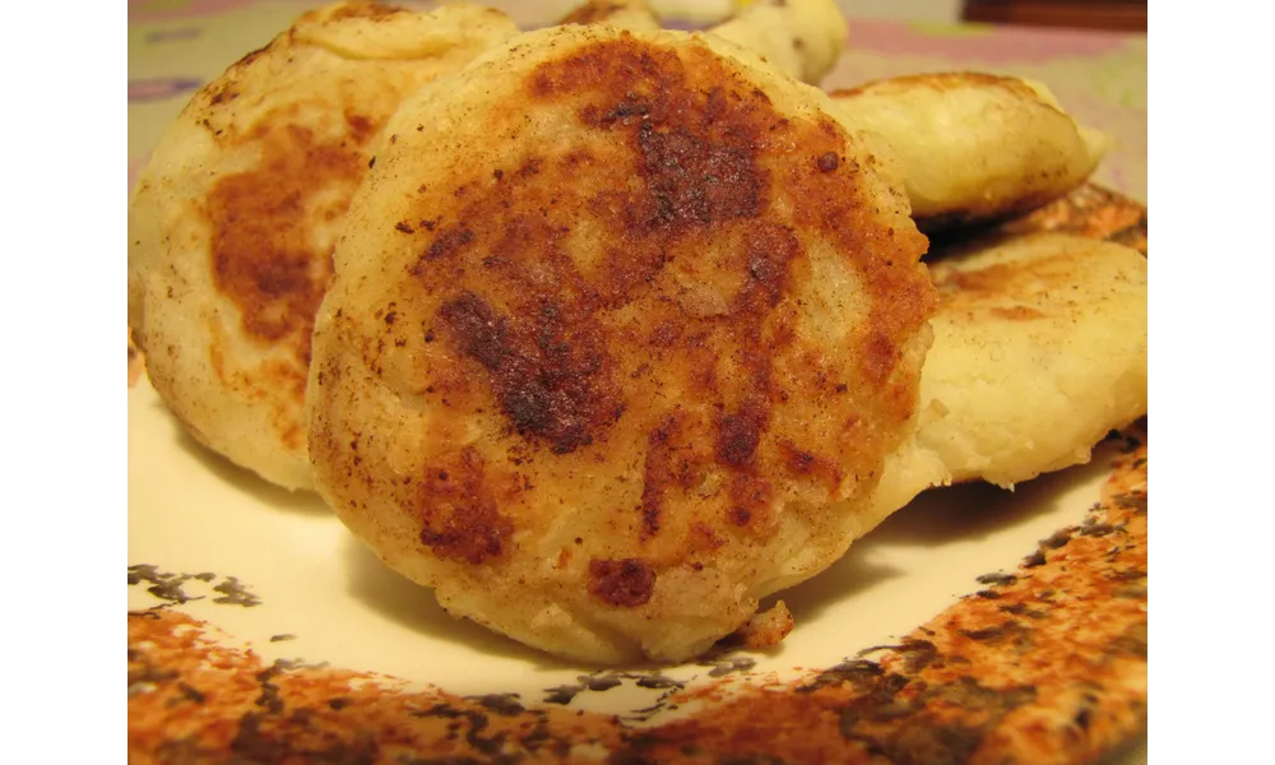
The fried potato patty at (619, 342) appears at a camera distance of 173 mm.
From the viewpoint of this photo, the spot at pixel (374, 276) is 176 mm away.
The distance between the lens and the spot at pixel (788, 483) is 174 mm.
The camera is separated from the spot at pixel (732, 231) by 179 mm.
